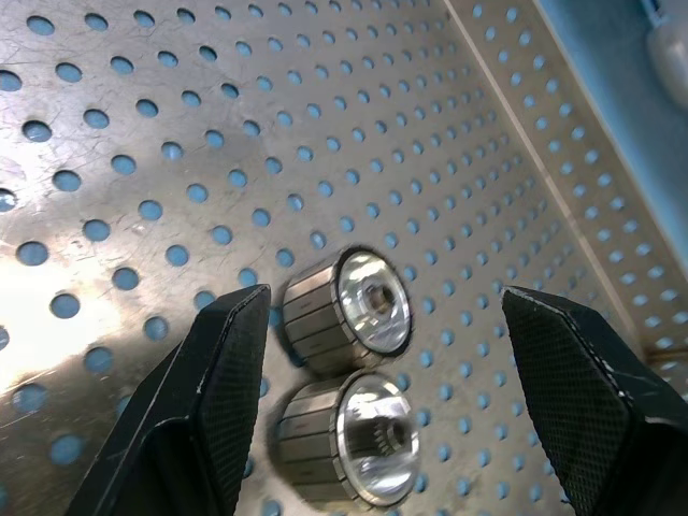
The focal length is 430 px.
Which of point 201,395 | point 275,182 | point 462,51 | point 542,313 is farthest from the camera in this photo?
point 462,51

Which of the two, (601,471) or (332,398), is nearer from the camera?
(601,471)

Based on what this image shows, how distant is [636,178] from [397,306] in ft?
0.702

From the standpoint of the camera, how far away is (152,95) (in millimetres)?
130

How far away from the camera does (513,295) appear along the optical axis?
0.093 meters

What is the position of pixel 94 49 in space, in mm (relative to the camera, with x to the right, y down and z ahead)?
(-71, -62, 124)

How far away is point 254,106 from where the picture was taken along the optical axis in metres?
0.151

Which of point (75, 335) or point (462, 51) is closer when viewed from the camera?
point (75, 335)

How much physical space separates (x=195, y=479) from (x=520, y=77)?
0.278 meters

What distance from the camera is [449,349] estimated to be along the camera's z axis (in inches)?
6.80

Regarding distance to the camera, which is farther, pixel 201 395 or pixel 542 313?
pixel 542 313

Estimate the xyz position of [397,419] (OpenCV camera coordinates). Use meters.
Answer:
(0.017, 0.044, 0.120)

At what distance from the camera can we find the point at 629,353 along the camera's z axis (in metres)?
0.069

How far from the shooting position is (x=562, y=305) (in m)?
0.081

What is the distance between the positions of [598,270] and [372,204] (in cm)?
17.7

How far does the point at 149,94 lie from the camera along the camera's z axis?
130 mm

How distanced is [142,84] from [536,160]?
22.1cm

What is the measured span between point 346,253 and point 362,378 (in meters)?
0.037

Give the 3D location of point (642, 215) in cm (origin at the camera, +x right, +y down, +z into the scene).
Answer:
(18.3, -2.8, 25.5)

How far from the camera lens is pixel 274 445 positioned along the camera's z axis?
0.121m

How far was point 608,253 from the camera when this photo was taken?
0.263 m

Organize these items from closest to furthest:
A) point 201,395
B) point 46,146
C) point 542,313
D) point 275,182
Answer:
point 201,395 < point 542,313 < point 46,146 < point 275,182

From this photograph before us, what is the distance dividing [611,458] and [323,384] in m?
0.078
